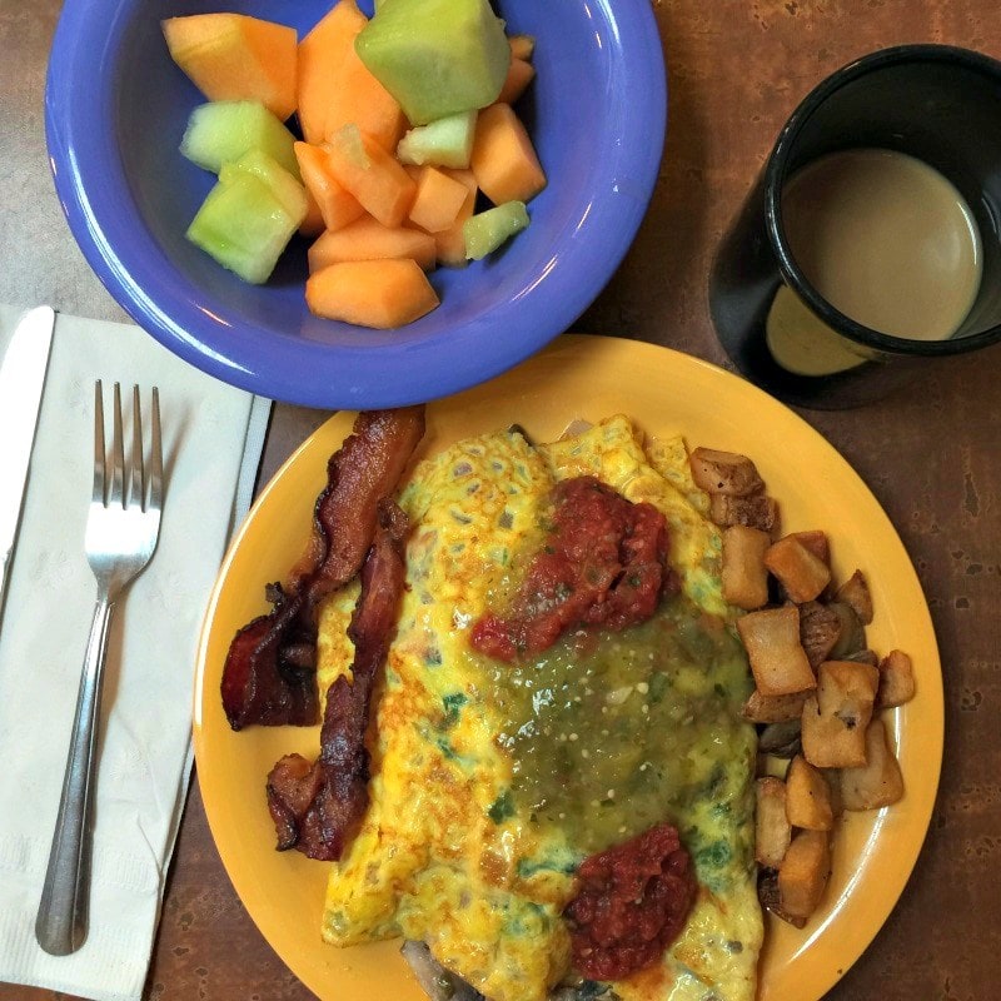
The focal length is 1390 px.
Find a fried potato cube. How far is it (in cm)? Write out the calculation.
Pixel: (838, 715)
Edge pixels: (826, 767), (851, 662)
Apparent span = √((851 - 826)² + (767 - 662)²) = 108 px
Actual span ≈ 3.5 cm
Distance from the camera = focal length · actual span / apparent span = 1390 · 3.5 / 108 = 45.0 cm
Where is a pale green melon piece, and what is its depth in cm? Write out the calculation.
Pixel: (237, 135)
Edge pixels: (184, 130), (294, 142)
Apparent span = √((294 - 184)² + (142 - 130)²) = 111 px
Actual span ≈ 3.3 cm
Distance from the camera = focal length · actual span / apparent span = 1390 · 3.3 / 111 = 41.3 cm
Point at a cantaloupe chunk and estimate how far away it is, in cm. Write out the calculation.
Pixel: (237, 58)
Edge pixels: (162, 26), (294, 81)
Apparent span = √((294 - 162)² + (81 - 26)²) = 143 px
Actual span ≈ 4.2 cm
Distance from the camera = focal length · actual span / apparent span = 1390 · 4.2 / 143 = 40.8 cm
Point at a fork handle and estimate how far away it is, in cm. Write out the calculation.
Pixel: (75, 807)
Edge pixels: (58, 955), (103, 587)
Apparent span = √((103 - 58)² + (955 - 587)²) = 371 px
Actual span ≈ 12.5 cm
Distance from the camera = focal length · actual span / apparent span = 1390 · 12.5 / 371 = 46.8 cm
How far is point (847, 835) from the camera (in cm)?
46.1
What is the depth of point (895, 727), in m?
0.460
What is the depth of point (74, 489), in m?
0.484
